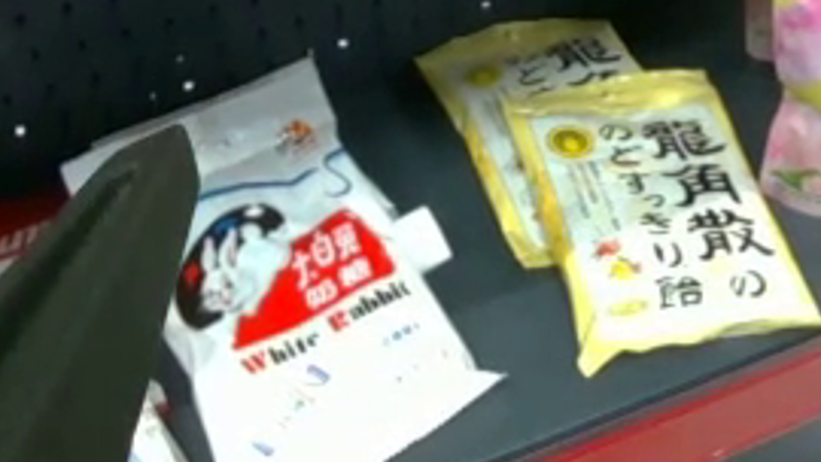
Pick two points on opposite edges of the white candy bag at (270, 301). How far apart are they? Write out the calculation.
Actual size: about 12.2 cm
Edges: (177, 354), (399, 228)
Size in pixels = sqrt((399 - 177)^2 + (354 - 228)^2) = 255 px
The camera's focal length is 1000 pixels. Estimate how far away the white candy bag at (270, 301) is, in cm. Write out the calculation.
Depth = focal length * actual size / size in pixels = 1000 * 12.2 / 255 = 47.8 cm
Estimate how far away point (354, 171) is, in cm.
51.6
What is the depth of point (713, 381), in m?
0.495
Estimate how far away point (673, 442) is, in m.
0.498
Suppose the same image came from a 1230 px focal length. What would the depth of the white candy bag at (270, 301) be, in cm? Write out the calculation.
Depth = focal length * actual size / size in pixels = 1230 * 12.2 / 255 = 58.8 cm
